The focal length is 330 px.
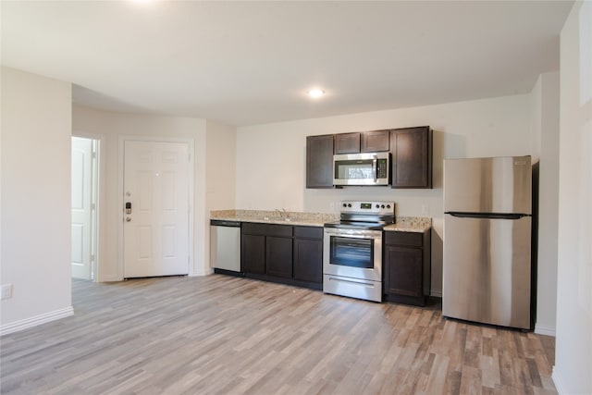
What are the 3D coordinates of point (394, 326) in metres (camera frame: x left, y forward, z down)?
(-0.95, 3.18, 1.24)

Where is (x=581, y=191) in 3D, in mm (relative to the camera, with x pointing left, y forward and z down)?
(-1574, 1822, -36)

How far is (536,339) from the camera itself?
2934 millimetres

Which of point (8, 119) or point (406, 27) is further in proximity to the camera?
point (8, 119)

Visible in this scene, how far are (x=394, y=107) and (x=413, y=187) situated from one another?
109 centimetres

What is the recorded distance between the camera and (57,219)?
3295 millimetres

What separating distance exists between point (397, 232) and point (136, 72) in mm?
3158

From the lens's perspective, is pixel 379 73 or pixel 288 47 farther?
pixel 379 73

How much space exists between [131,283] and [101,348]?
79.4 inches

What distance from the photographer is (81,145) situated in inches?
184

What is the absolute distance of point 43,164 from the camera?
318cm

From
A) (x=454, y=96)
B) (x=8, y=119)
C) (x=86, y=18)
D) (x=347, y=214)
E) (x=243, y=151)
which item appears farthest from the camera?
(x=243, y=151)

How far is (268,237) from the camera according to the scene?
467 centimetres

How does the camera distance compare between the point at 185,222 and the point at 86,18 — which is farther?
the point at 185,222

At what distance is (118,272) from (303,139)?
3300 mm

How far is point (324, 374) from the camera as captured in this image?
232 cm

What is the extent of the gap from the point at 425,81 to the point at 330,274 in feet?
8.03

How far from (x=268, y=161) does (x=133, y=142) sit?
2.01 metres

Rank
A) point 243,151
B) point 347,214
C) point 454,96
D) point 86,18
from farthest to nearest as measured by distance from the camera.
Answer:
point 243,151 > point 347,214 > point 454,96 > point 86,18

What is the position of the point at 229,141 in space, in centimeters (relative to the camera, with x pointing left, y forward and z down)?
(111, 556, -93)

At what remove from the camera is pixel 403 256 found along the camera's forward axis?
3746 millimetres

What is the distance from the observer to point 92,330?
3.01m

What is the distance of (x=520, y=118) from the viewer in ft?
12.2
